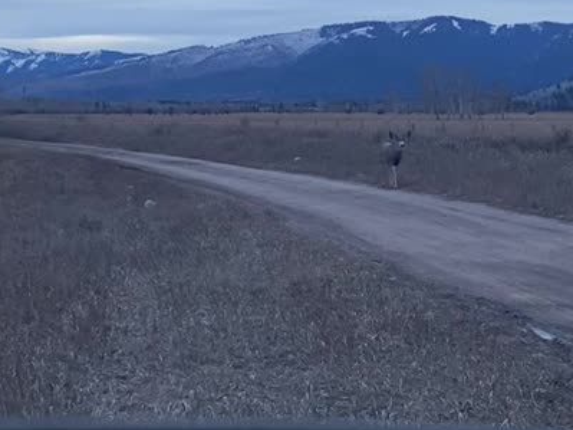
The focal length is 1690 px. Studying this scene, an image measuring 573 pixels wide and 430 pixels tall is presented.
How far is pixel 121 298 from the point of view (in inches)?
639

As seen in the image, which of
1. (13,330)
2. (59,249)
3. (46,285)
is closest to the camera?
(13,330)

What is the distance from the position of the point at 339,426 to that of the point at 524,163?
1509 inches

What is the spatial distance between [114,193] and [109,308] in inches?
964

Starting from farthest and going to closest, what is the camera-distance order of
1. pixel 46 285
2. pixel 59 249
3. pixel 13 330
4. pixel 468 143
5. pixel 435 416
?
pixel 468 143, pixel 59 249, pixel 46 285, pixel 13 330, pixel 435 416

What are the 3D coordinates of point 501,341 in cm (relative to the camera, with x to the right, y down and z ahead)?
(179, 105, 1401)

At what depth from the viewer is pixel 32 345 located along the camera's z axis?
12.7 metres

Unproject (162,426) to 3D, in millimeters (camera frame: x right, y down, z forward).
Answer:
(-351, 600, 4833)

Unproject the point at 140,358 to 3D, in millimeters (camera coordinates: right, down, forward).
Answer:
(-1111, 1090, 12896)

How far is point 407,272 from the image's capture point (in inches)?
763

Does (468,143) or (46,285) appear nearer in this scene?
(46,285)

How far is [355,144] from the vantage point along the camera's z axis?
6268 cm

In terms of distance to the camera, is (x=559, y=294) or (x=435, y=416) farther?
(x=559, y=294)

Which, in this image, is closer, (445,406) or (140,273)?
(445,406)

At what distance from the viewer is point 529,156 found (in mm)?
47135

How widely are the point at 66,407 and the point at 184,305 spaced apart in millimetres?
5119

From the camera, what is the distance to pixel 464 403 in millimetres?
11008

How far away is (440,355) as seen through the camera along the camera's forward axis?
511 inches

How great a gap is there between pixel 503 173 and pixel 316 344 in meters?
25.9

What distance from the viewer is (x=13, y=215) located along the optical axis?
104 feet

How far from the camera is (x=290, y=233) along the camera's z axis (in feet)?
80.3

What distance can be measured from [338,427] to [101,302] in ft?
36.0

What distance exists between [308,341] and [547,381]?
2.27 m
